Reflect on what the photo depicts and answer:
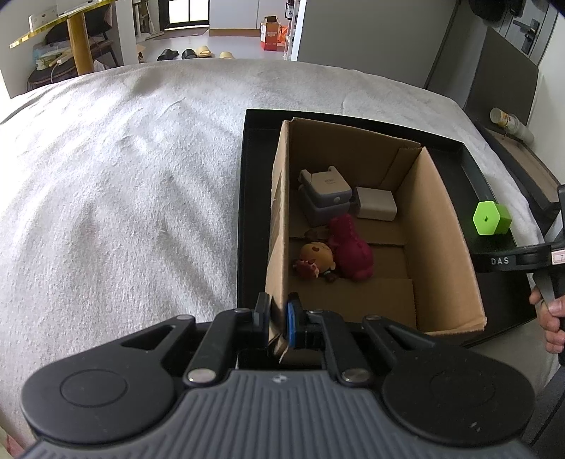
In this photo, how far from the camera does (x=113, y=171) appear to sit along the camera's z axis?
32.0 cm

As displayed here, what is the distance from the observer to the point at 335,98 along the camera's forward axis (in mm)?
507

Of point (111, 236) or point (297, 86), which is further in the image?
point (297, 86)

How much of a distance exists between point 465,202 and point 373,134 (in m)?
0.254

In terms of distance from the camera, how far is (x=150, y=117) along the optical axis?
1.353ft

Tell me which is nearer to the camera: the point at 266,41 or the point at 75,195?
the point at 75,195

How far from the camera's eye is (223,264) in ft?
0.848

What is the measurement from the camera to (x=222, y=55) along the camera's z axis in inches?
62.80

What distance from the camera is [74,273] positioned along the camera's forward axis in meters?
0.233

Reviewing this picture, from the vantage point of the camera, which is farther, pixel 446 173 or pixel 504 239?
pixel 446 173

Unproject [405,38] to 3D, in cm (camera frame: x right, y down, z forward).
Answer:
(80.8, -125.2, 116.9)

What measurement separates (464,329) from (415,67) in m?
1.884

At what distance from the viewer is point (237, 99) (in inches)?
18.13

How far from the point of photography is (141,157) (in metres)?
0.340

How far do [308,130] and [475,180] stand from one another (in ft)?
1.191

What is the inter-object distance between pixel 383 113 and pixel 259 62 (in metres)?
0.353

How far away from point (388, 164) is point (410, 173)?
1.13 inches

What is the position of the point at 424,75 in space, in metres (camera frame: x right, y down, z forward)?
(1.021, -1.124, 1.374)

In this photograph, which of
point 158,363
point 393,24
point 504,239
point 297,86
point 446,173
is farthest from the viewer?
point 393,24

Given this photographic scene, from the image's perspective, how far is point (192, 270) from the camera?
25.1 cm

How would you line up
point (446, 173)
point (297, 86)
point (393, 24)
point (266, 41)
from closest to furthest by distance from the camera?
1. point (446, 173)
2. point (297, 86)
3. point (393, 24)
4. point (266, 41)

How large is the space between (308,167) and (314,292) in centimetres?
13.6

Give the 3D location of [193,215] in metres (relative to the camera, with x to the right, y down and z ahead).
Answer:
(-0.096, -0.023, 0.286)
